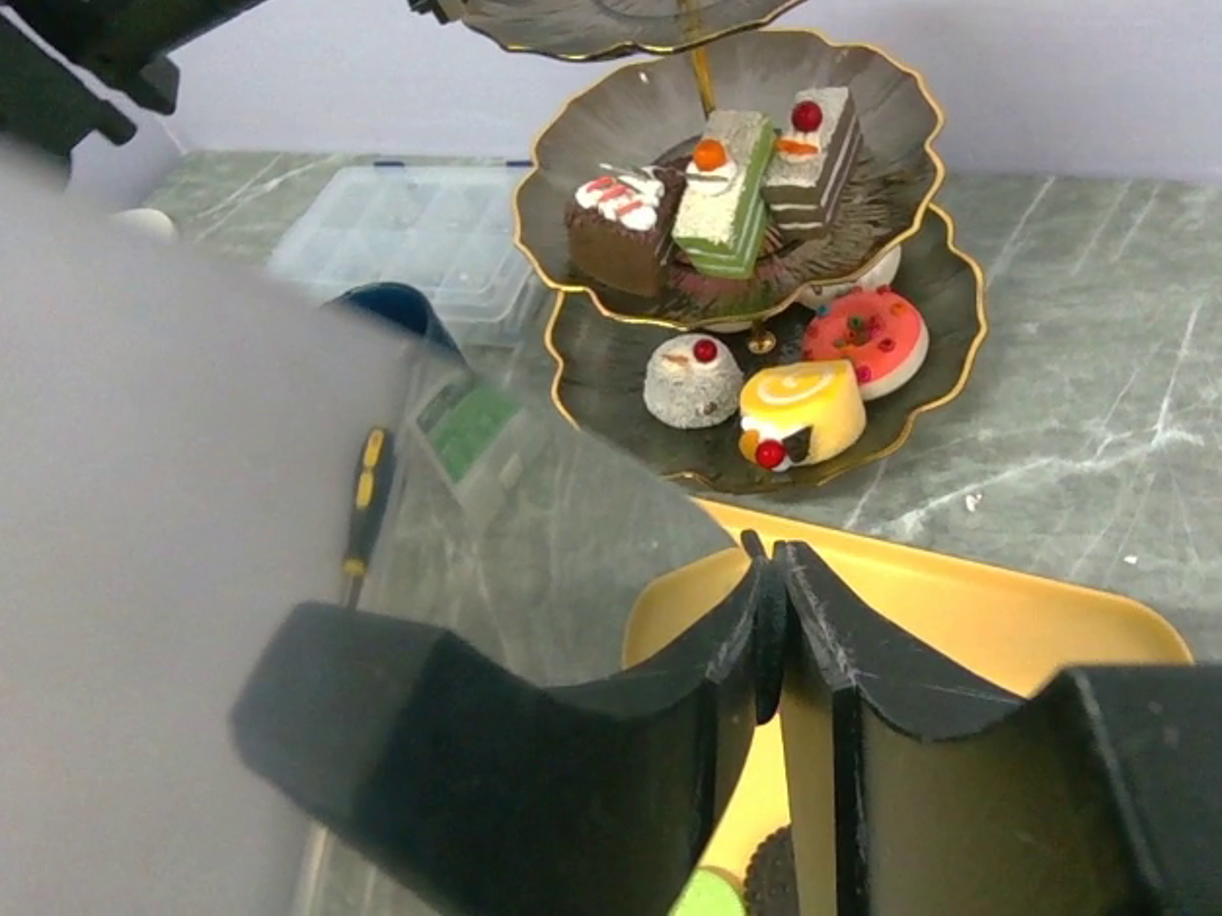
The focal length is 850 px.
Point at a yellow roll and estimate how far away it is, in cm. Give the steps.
Position in the image: (803, 412)
Opposite edges: (741, 427), (861, 400)
Size in pixels = √((861 - 741)² + (427 - 400)²) = 123 px
True size ≈ 6.2 cm
Depth = focal length × true size / size in pixels = 850 × 6.2 / 123 = 42.8 cm
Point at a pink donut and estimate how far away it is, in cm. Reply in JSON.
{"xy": [864, 336], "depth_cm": 45.2}
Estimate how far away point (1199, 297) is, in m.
0.470
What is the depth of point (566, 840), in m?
0.065
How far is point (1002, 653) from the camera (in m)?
0.377
